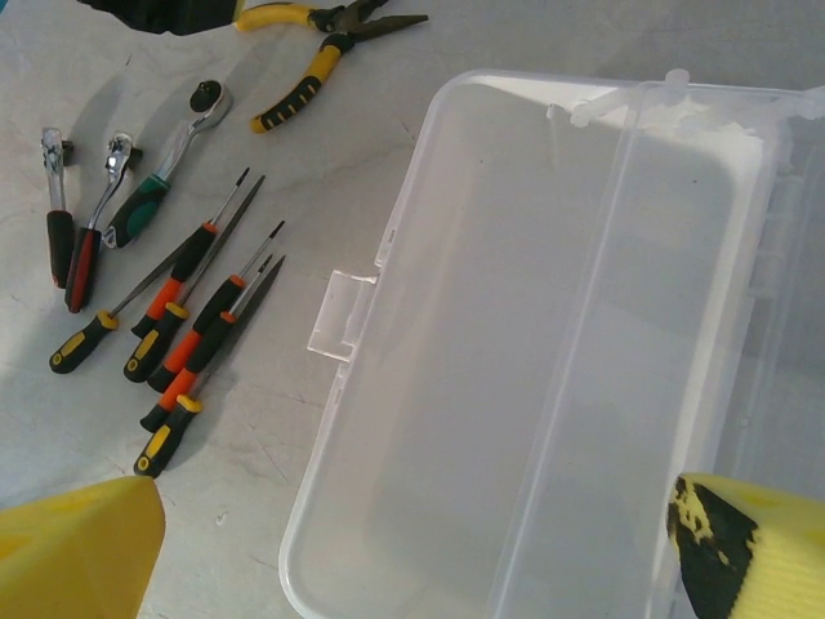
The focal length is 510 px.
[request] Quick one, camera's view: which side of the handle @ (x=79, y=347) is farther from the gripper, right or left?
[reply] Left.
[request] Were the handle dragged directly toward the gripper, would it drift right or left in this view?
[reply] Right.
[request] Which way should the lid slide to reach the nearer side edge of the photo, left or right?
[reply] Right.
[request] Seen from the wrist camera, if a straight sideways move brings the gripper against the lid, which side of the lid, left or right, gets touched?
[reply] Left.
